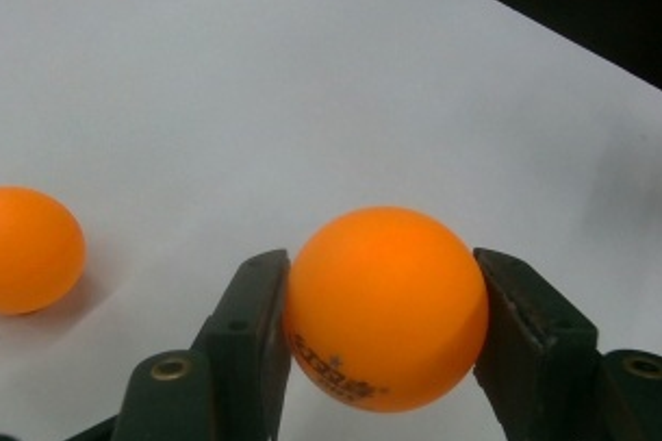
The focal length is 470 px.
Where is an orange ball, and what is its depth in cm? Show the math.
Position in the image: (387, 292)
Edges: (386, 207), (386, 411)
Size in pixels = 411 - 207 = 204 px
Physical size ≈ 3.2 cm
Distance from the camera = focal length * physical size / size in pixels = 470 * 3.2 / 204 = 7.4 cm
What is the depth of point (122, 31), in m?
0.252
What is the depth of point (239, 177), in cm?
21.6
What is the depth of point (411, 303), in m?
0.067
